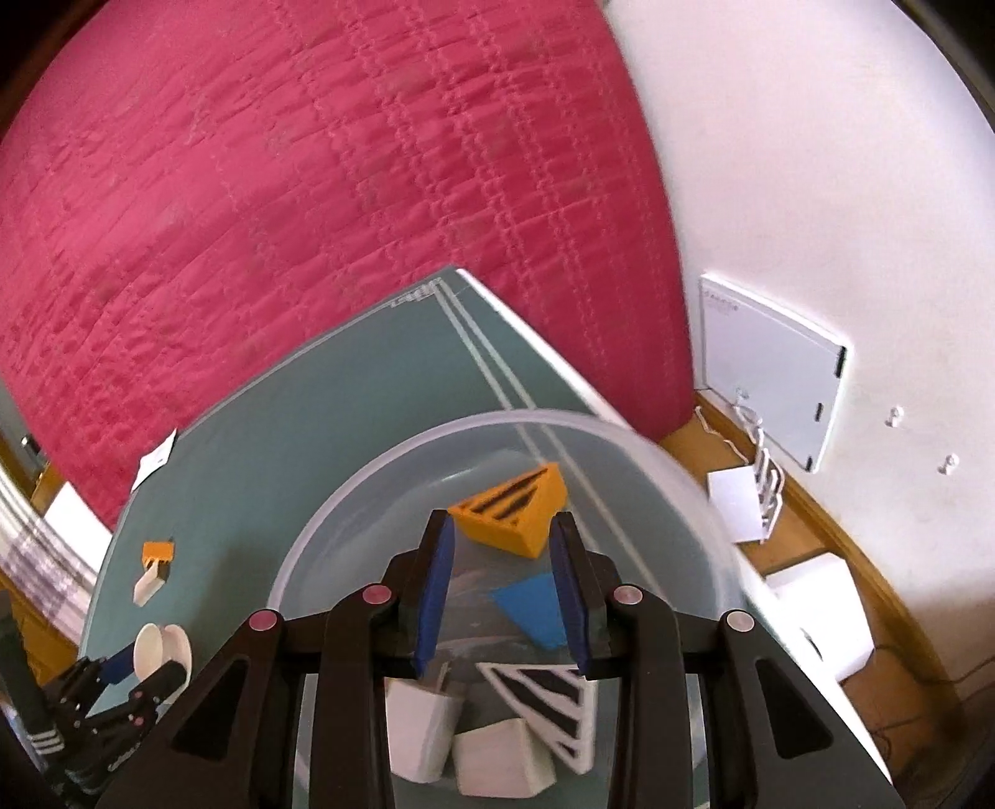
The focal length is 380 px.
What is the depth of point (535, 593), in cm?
15.2
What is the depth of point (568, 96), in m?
0.515
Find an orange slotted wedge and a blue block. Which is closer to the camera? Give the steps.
Orange slotted wedge: pixel (507, 517), depth ≈ 16.9 cm
Blue block: pixel (535, 607), depth ≈ 14.5 cm
Compare the depths: 14.5 < 16.9
Closer: blue block
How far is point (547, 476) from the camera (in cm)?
17.7
